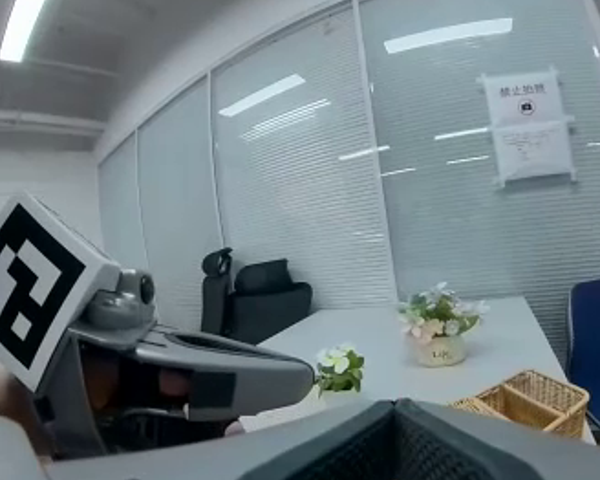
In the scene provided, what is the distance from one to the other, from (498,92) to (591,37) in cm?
53.8

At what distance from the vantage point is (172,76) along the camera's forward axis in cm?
223.9

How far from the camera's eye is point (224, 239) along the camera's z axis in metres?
1.824

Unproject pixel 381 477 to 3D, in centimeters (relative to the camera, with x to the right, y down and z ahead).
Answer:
(2.4, 8.9, 8.0)

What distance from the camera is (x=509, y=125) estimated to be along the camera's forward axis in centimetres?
86.6

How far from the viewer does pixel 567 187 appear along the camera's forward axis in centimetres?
74.3

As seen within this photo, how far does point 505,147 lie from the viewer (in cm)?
88.2

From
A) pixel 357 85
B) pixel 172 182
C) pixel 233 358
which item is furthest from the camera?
pixel 172 182

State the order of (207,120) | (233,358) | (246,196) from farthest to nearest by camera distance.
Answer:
1. (207,120)
2. (246,196)
3. (233,358)

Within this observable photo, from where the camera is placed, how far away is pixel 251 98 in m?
1.663

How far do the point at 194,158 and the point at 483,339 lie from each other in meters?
2.052

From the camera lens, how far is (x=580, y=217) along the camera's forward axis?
715mm

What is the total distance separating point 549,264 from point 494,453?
118.6cm

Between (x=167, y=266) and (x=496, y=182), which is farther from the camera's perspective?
(x=167, y=266)

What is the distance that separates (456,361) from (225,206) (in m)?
1.584

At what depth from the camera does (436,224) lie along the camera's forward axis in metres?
1.072

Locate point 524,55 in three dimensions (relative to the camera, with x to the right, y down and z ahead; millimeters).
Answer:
(865, -827, 805)

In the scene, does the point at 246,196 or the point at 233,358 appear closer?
the point at 233,358

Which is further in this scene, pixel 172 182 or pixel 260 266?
pixel 172 182

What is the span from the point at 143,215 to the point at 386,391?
8.551 feet

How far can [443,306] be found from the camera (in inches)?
22.36

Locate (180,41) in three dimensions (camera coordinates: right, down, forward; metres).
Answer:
(-1.121, -1.675, 2.202)

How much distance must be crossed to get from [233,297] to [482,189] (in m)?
1.334
